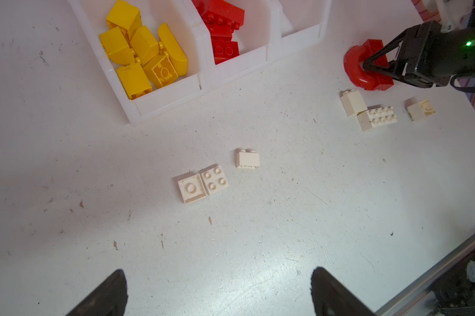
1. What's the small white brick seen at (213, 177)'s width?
3 centimetres
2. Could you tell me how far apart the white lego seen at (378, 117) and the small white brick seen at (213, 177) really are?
32 centimetres
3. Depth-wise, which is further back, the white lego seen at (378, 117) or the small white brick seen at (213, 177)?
The white lego
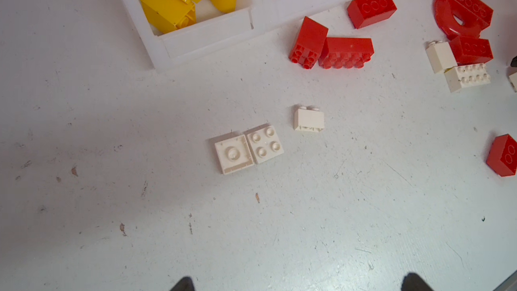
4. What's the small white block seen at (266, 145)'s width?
3 centimetres
